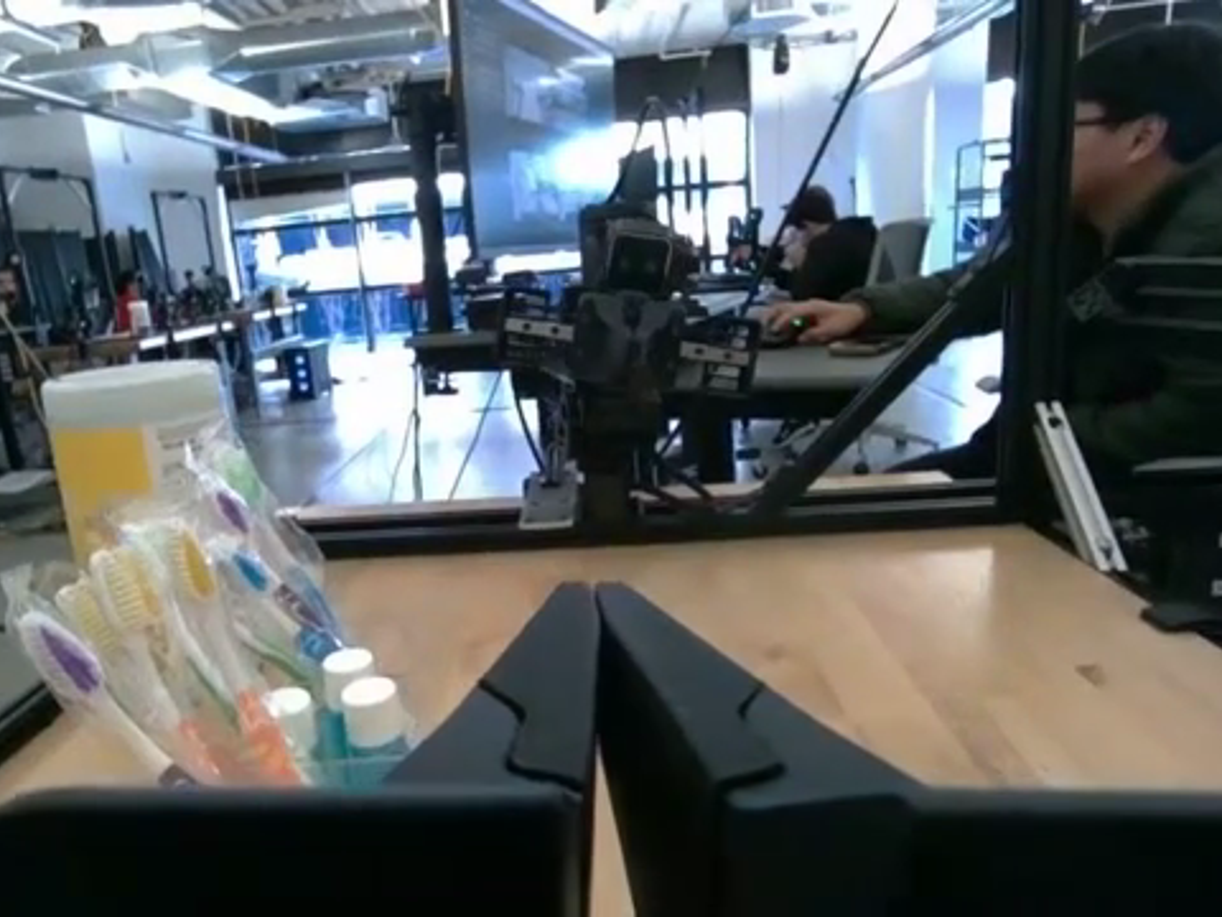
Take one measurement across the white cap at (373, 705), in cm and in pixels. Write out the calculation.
Physical size ≈ 2.7 cm
Edges: (370, 680), (379, 748)
Size in pixels = √((379 - 370)² + (748 - 680)²) = 69 px
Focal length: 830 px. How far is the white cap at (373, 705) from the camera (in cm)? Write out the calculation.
Distance from the camera = focal length · physical size / size in pixels = 830 · 2.7 / 69 = 32.5 cm
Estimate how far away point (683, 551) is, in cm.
71.5
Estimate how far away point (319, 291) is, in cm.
470.6
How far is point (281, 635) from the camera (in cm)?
34.4
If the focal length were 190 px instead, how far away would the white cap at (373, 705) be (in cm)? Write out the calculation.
Distance from the camera = focal length · physical size / size in pixels = 190 · 2.7 / 69 = 7.4 cm
